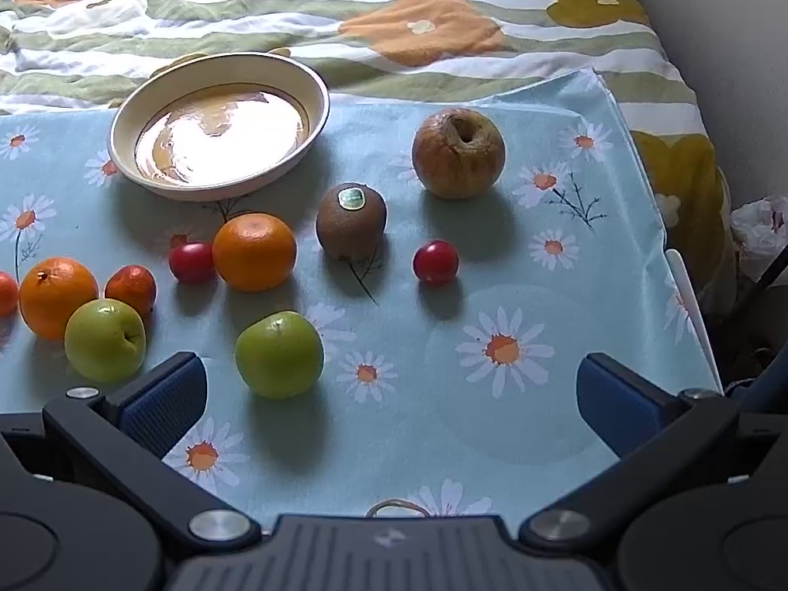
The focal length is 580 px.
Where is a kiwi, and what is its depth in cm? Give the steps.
Position in the image: (350, 219)
Edges: (343, 261), (358, 183)
Apparent size = √((358 − 343)² + (261 − 183)²) = 79 px
Physical size ≈ 5.7 cm
Distance = focal length × physical size ÷ apparent size = 580 × 5.7 ÷ 79 = 41.8 cm
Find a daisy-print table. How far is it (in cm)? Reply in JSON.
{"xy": [498, 427], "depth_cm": 33.1}
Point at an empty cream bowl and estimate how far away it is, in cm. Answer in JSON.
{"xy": [220, 129], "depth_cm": 50.9}
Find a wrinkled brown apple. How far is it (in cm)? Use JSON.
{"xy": [457, 153], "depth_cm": 41.8}
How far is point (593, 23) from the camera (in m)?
1.000
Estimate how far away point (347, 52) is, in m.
0.902
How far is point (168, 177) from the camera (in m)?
0.466
